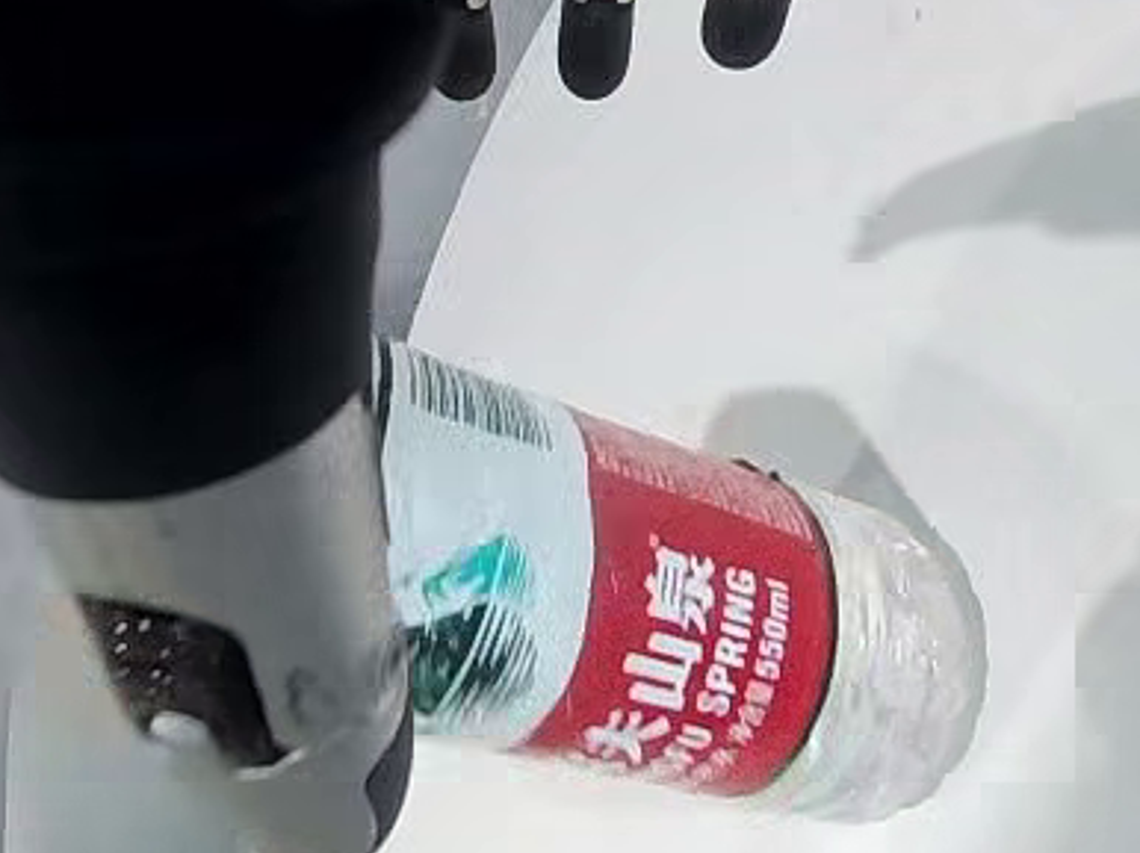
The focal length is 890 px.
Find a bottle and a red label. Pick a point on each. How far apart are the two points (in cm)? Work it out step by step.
Bottle: at (630, 603), depth ≈ 13.2 cm
Red label: at (701, 674), depth ≈ 13.8 cm
Difference in the image plane ≈ 1.8 cm
Depth difference = 13.8 - 13.2 = 0.6 cm
Total distance = √(difference in the image plane² + depth difference²) = √(1.8² + 0.6²) = 1.9 cm
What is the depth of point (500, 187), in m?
0.574
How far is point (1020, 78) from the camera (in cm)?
21.7
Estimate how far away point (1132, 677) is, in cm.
14.0
